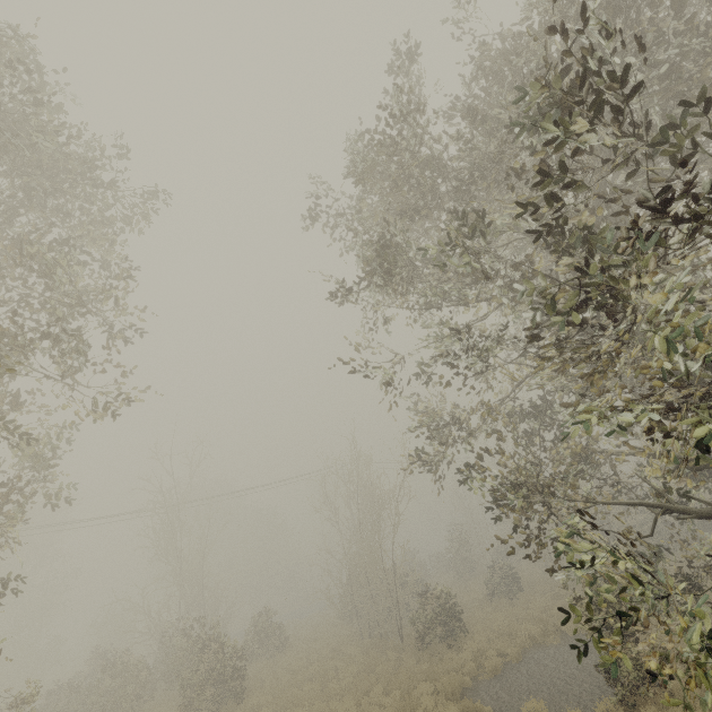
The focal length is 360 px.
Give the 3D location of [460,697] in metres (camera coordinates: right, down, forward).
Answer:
(3.50, 11.43, 12.07)

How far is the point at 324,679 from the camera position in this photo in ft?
52.5

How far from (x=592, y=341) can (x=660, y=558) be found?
28.9 ft

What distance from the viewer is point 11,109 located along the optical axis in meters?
8.02

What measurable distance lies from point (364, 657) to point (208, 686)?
22.6ft

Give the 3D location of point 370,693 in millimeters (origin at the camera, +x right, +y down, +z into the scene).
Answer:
(518, 12244, 13114)

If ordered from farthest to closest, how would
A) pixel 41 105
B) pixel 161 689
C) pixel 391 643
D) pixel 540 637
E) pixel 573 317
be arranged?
pixel 161 689 → pixel 391 643 → pixel 540 637 → pixel 41 105 → pixel 573 317

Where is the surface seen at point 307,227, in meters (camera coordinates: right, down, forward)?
(-1.24, -3.33, 9.36)

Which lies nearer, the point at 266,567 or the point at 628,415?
the point at 628,415

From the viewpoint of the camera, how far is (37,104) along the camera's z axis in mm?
6675

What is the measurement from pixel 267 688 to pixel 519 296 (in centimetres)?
2025

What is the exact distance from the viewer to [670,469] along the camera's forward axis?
6507mm

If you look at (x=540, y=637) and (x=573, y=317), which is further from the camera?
(x=540, y=637)

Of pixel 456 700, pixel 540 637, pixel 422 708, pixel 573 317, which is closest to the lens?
pixel 573 317

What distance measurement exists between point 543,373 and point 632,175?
365 centimetres

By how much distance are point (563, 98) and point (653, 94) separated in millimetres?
4346

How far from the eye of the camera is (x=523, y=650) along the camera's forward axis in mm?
14437

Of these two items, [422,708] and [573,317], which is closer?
[573,317]

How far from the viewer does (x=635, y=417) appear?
154 inches
